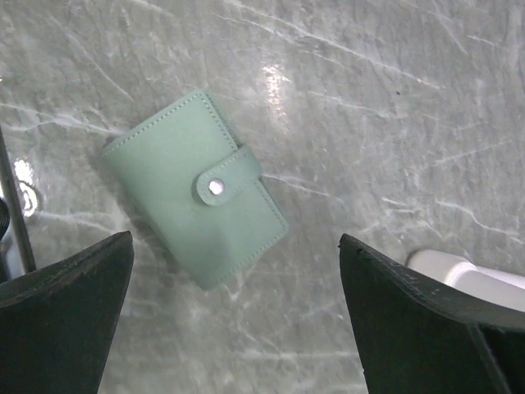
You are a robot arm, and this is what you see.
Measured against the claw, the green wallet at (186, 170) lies left.
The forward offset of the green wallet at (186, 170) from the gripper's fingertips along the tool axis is 2.2 inches.
